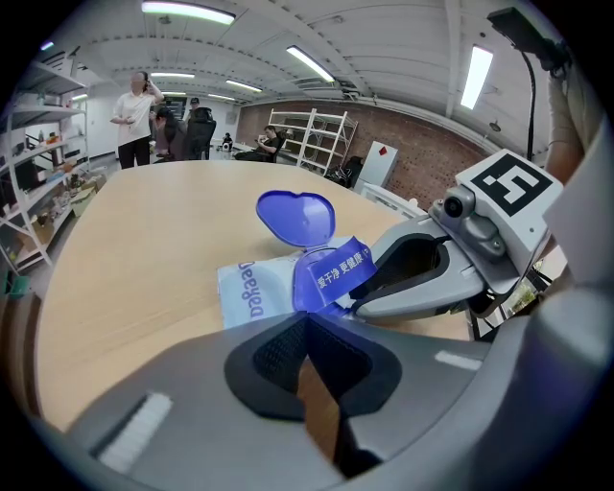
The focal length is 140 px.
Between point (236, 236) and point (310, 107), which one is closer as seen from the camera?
point (236, 236)

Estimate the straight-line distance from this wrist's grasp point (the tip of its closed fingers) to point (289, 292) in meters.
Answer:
0.025

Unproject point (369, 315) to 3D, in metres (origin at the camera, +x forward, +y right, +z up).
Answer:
(0.102, 0.051, -0.059)

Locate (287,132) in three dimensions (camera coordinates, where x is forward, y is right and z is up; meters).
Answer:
(3.956, -0.564, 3.477)

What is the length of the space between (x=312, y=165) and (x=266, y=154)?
7.031 feet

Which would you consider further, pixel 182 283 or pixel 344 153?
pixel 344 153

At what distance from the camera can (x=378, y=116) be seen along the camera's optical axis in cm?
263.6

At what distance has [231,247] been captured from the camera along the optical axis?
0.193 meters

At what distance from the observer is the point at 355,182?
124.28 inches

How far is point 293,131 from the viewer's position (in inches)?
155.75

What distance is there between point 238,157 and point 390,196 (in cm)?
266.3

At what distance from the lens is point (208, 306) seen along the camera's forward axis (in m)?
0.121

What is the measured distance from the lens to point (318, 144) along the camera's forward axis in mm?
3832

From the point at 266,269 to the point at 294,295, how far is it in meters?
0.033

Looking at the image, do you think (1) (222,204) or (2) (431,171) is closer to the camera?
(1) (222,204)

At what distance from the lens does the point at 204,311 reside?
0.379ft

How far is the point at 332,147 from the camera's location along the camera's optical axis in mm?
3653

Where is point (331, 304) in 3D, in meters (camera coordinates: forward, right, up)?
(0.119, 0.023, -0.055)

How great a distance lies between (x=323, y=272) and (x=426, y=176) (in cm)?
379.4

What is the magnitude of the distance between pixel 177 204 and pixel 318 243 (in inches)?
11.56

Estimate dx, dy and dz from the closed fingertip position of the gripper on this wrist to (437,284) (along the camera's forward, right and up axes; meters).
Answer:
(-0.029, 0.089, 0.022)

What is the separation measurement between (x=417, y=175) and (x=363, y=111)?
212.9cm

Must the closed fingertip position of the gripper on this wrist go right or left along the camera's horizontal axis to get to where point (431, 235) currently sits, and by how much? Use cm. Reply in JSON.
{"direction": "right", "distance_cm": 10.5}

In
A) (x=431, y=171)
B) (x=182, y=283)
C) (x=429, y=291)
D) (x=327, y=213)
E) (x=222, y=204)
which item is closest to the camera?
(x=429, y=291)

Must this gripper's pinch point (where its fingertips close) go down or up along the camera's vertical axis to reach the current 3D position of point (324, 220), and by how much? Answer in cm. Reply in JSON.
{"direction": "up", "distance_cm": 8.2}

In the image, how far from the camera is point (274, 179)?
1.740ft

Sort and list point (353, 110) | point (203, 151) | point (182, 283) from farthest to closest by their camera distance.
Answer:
point (353, 110), point (203, 151), point (182, 283)
